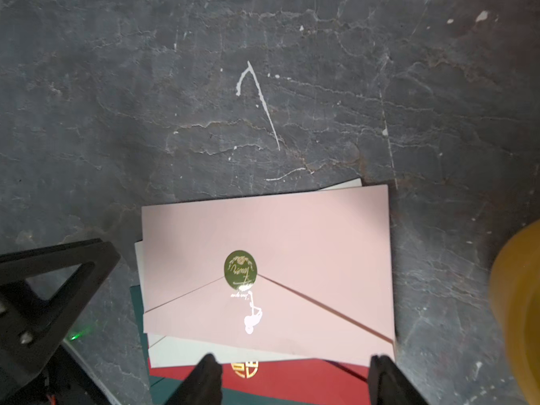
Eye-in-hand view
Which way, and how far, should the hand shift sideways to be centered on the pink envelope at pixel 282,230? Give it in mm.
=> left by 14
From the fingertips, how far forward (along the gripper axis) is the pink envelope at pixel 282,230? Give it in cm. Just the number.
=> 11.1
